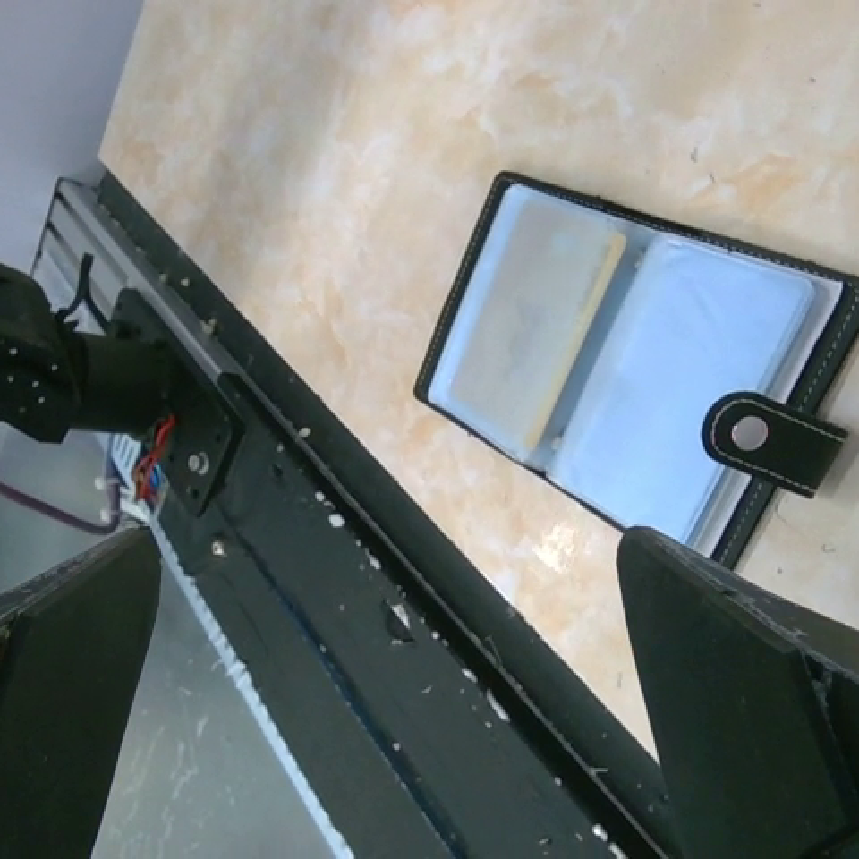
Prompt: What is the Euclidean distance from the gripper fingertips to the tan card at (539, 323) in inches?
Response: 6.7in

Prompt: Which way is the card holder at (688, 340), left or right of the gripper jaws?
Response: Right

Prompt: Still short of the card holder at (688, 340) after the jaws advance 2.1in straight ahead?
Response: Yes

